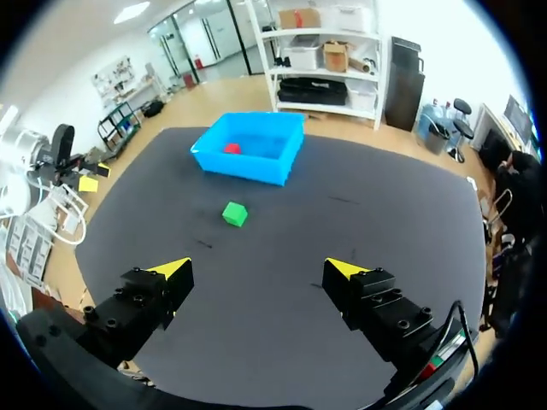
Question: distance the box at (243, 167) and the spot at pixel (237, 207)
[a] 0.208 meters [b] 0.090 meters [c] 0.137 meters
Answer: [b]

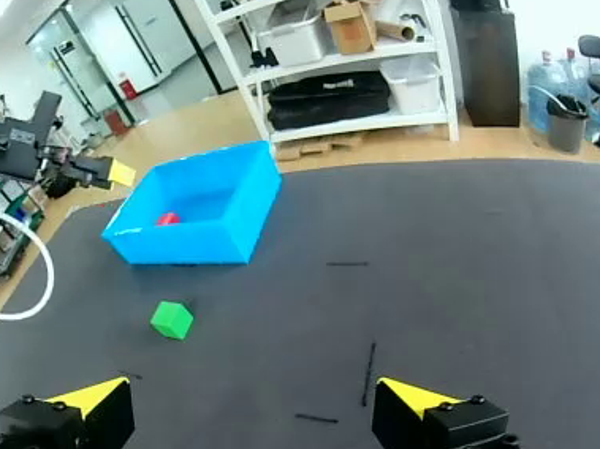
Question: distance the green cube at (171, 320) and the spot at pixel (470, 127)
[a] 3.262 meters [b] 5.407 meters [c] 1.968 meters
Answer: [c]

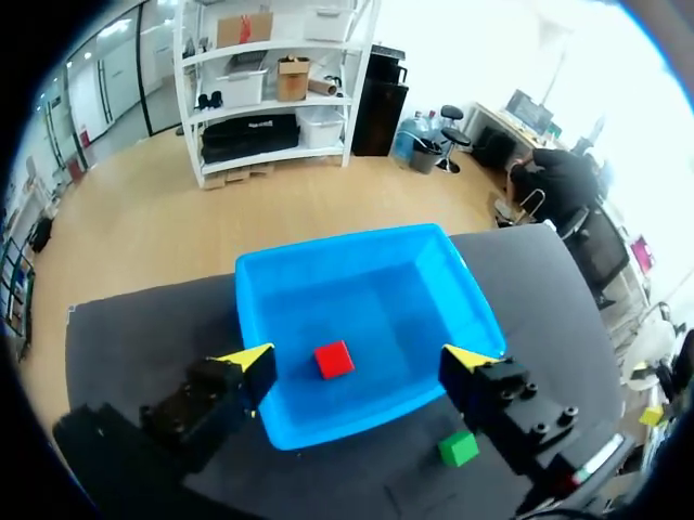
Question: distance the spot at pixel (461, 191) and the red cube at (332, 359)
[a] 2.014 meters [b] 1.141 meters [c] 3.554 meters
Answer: [a]

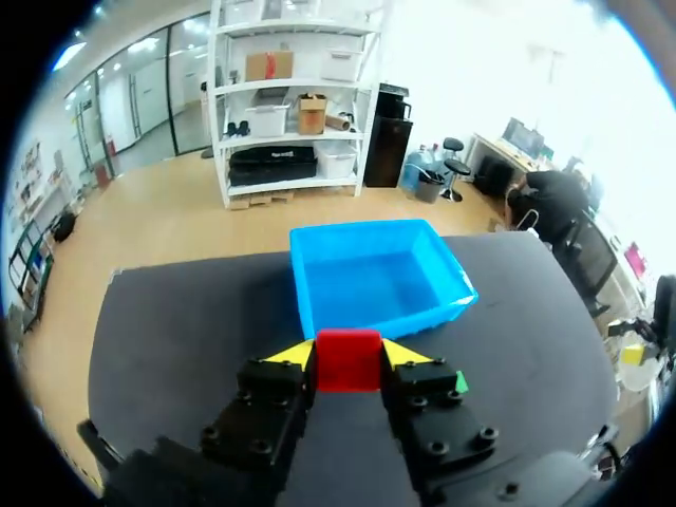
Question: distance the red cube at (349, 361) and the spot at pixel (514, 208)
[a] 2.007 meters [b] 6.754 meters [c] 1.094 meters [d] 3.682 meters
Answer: [a]

